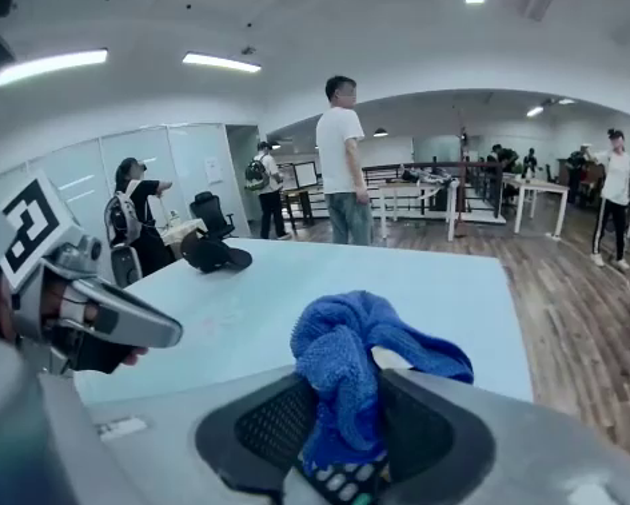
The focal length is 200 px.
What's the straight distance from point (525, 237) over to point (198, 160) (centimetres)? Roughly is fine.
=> 530 cm
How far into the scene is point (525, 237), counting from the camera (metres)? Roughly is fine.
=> 1.89 m
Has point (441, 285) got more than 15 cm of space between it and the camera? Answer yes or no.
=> Yes
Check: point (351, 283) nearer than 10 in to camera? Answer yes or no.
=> No
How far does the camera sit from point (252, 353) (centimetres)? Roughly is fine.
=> 30 cm
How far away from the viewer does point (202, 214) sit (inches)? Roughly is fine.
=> 125 in
